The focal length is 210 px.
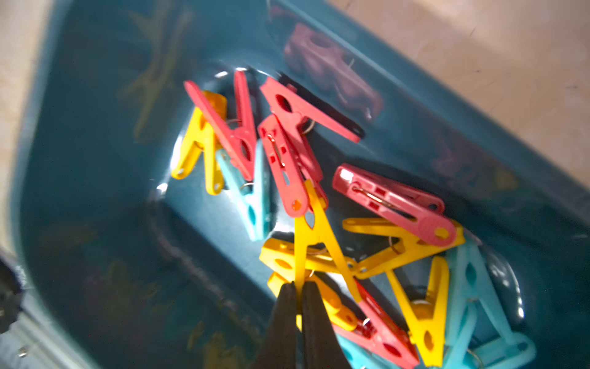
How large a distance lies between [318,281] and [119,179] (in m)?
0.132

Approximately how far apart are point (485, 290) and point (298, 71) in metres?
0.138

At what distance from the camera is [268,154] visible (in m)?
0.110

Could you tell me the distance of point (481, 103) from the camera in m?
0.101

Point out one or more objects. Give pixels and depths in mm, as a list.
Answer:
- yellow clothespin [306,243]: 98 mm
- red clothespin [287,166]: 101 mm

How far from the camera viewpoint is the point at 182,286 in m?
0.137

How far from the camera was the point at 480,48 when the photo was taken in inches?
3.84

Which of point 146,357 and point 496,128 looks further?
point 146,357

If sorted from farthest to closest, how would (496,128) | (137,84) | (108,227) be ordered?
1. (108,227)
2. (137,84)
3. (496,128)

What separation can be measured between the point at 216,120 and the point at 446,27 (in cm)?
12.2

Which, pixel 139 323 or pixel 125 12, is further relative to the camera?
pixel 139 323

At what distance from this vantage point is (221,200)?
0.139 metres

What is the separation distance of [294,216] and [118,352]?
10.4 cm

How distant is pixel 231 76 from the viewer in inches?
4.72

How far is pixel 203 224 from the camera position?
5.72 inches

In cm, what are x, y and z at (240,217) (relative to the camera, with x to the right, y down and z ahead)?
(-3.7, 2.2, 13.8)

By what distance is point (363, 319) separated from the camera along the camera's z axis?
12.7cm

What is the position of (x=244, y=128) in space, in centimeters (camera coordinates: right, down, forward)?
(-2.8, -2.8, 11.4)
